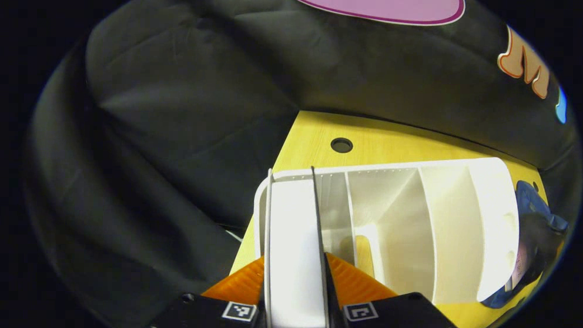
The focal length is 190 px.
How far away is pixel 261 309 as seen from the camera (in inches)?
2.47

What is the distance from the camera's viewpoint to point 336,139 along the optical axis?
0.45 meters

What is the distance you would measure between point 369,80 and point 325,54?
0.10 m

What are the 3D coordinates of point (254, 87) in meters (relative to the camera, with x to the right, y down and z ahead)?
(-0.082, -0.188, 0.374)

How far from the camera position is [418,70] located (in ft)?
0.81

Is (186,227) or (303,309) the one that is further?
(186,227)

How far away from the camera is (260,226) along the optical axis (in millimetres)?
143

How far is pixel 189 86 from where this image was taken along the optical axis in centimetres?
29.2

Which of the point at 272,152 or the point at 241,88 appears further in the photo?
the point at 272,152

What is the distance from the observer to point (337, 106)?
424 mm

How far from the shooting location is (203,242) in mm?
518

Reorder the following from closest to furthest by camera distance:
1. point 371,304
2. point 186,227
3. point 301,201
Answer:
point 371,304, point 301,201, point 186,227

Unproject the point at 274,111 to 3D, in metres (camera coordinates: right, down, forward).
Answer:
(-0.042, -0.146, 0.448)

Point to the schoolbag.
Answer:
[535, 215]

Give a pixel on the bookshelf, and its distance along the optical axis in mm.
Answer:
(441, 226), 204 mm

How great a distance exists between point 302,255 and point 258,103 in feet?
1.28

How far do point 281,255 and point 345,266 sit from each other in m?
0.04

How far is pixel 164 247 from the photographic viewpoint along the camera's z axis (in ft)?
1.33

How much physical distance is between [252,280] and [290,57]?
38.4 centimetres
